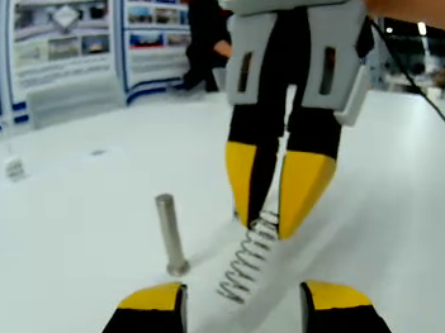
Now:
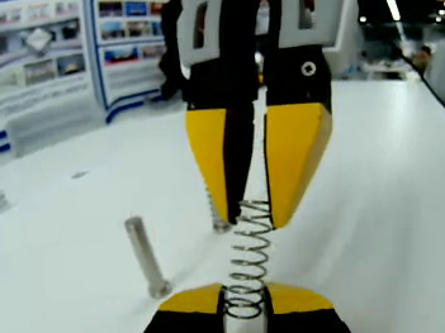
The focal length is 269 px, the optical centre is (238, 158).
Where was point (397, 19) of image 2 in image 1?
[423, 34]
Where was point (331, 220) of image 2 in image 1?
[343, 221]
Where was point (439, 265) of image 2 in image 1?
[438, 272]
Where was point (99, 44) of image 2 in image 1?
[125, 28]
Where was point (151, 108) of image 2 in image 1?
[173, 95]
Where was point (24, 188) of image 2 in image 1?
[42, 159]
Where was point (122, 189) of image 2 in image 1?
[143, 170]
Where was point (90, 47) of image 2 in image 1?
[116, 29]
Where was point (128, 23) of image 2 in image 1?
[156, 9]
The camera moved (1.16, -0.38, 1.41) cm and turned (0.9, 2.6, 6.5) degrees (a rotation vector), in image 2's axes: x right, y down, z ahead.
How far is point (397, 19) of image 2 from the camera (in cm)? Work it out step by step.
Same point in image 1: (423, 34)
Lens distortion: too large to triangulate
Depth ≈ 347.2 cm
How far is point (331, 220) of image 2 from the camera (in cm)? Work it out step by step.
Same point in image 1: (343, 221)
Lens distortion: too large to triangulate
Depth ≈ 21.9 cm
